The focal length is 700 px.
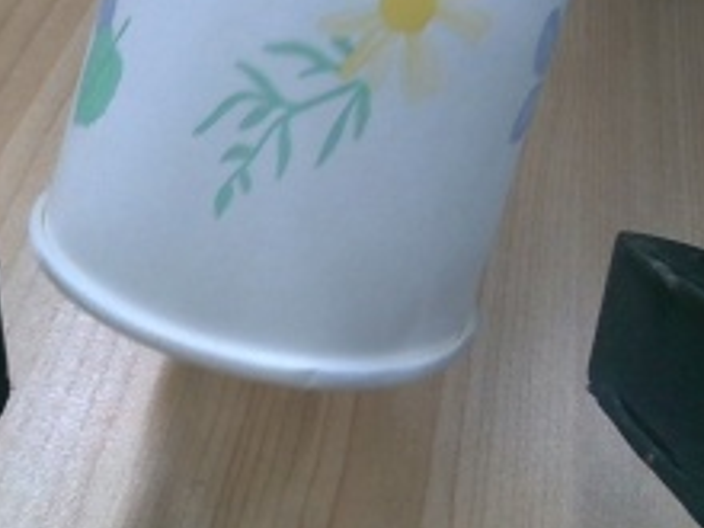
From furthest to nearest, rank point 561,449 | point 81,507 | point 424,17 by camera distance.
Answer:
point 561,449
point 81,507
point 424,17

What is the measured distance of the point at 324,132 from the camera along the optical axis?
8.0cm

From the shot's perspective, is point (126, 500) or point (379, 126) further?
point (126, 500)

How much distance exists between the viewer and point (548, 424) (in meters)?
0.16

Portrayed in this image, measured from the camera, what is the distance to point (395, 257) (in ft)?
0.28

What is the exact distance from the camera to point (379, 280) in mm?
87

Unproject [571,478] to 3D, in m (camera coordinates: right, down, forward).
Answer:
(0.045, 0.044, 0.150)

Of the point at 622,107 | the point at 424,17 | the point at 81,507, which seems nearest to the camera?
the point at 424,17

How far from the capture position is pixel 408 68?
80mm

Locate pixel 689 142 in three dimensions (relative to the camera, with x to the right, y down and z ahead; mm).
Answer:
(93, -34, 207)

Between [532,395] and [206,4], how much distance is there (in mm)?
115

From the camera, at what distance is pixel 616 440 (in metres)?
0.16

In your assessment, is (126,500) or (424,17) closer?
(424,17)

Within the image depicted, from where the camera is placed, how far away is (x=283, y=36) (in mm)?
77

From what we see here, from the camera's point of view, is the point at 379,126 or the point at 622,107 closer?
the point at 379,126

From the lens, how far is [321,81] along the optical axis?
78 millimetres

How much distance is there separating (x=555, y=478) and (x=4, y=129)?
15.9cm

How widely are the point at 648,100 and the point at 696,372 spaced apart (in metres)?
0.15

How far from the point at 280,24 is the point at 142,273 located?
0.113 feet

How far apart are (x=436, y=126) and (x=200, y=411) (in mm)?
88

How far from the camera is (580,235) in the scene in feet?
0.60

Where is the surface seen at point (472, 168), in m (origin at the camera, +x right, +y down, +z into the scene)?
(0.014, -0.012, 0.089)
